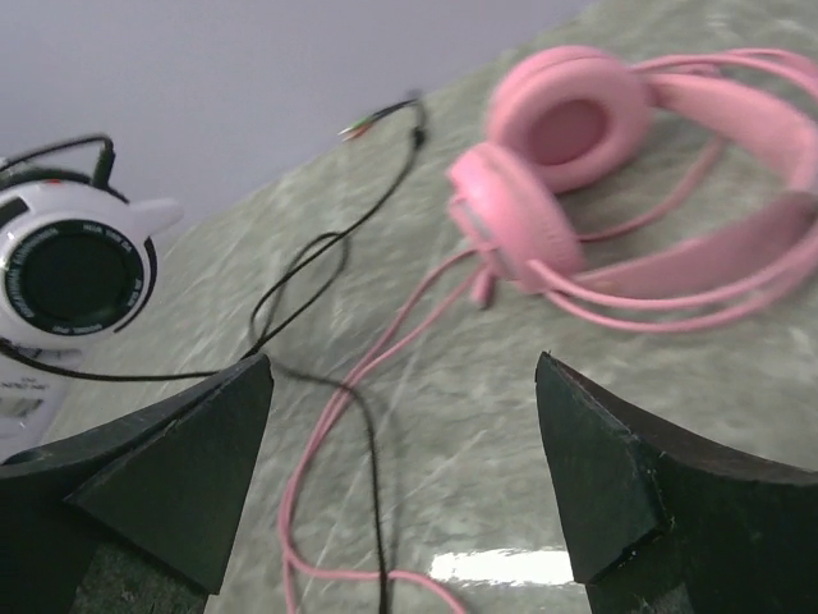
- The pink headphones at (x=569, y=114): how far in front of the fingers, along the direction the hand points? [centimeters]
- 22.7 centimeters.
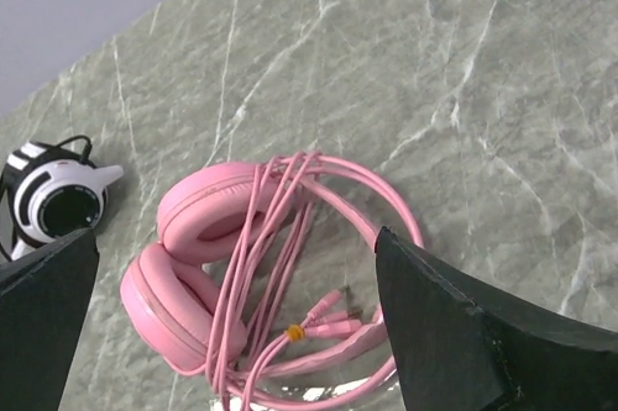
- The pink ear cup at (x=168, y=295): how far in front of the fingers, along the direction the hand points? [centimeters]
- 7.7 centimeters.
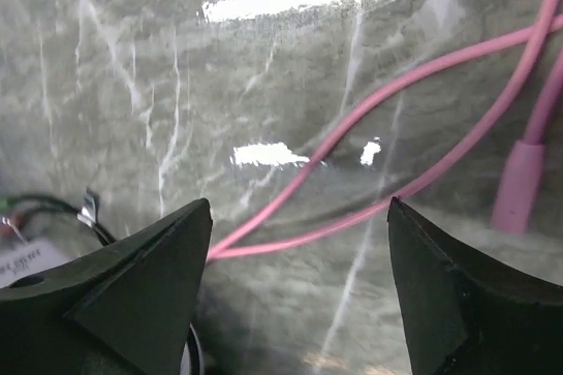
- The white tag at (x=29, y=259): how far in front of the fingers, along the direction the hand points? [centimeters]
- 1.7 centimeters.
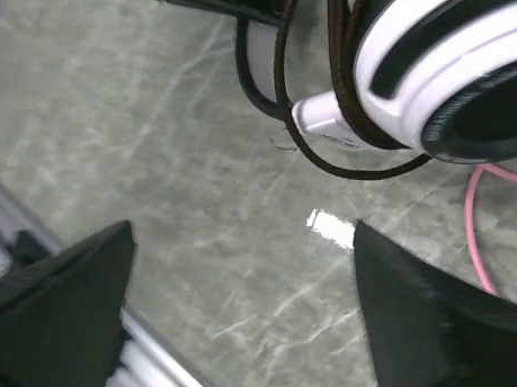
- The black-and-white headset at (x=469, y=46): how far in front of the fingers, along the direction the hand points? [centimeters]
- 2.6 centimeters.
